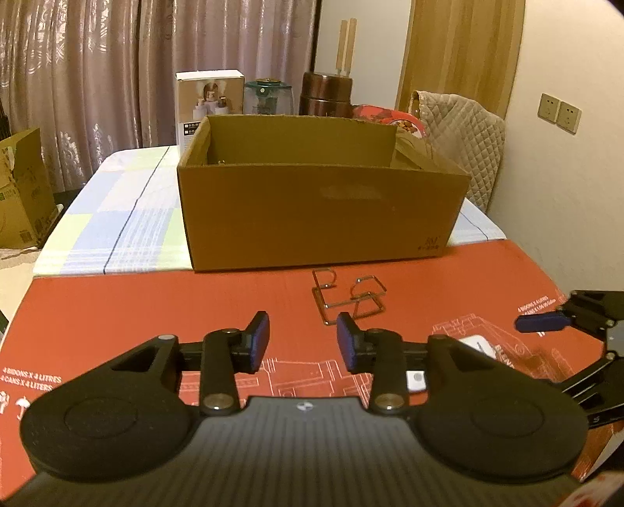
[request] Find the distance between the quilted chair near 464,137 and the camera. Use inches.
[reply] 30.0 inches
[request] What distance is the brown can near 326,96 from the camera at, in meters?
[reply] 0.545 meters
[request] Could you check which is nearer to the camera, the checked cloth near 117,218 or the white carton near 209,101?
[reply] the checked cloth
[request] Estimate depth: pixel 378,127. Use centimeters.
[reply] 47.1 centimeters
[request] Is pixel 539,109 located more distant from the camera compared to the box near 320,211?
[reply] yes
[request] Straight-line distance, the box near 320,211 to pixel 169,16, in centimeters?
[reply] 137.2 centimeters
